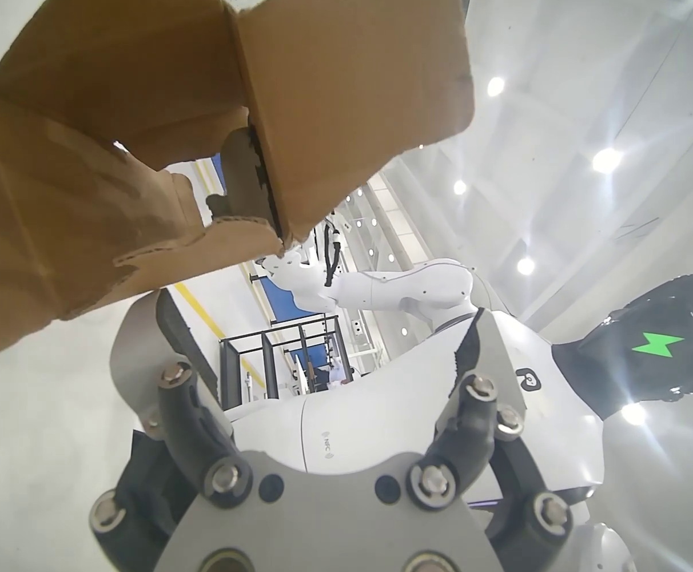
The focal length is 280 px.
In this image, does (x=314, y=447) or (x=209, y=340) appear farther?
(x=209, y=340)

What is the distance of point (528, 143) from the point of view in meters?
3.521

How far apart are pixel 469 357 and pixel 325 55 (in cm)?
10.4

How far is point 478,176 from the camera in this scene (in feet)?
14.199

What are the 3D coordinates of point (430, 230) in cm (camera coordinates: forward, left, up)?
(535.7, -161.4, 105.6)

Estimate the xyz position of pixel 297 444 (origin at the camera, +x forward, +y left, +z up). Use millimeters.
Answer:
(422, 78, -254)

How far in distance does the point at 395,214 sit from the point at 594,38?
378.4 centimetres

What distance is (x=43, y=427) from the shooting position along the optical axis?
0.643 ft

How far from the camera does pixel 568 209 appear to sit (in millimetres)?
3314

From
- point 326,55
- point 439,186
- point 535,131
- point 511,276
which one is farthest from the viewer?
point 439,186

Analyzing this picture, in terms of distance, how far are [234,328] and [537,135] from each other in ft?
14.046

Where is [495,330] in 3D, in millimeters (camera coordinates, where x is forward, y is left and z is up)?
(107, -58, -17)

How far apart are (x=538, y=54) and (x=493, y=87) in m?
0.639

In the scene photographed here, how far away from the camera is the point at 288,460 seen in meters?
0.411

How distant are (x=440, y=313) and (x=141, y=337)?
530mm

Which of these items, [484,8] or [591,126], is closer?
[591,126]

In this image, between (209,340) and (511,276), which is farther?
(511,276)

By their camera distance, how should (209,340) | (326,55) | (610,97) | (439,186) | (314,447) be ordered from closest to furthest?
(326,55) < (314,447) < (209,340) < (610,97) < (439,186)

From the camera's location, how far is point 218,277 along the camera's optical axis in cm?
275.7

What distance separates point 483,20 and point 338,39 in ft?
16.951

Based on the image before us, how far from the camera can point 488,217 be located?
4.314 m

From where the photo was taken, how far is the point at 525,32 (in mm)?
3116

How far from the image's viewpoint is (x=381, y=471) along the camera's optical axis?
5.9 centimetres
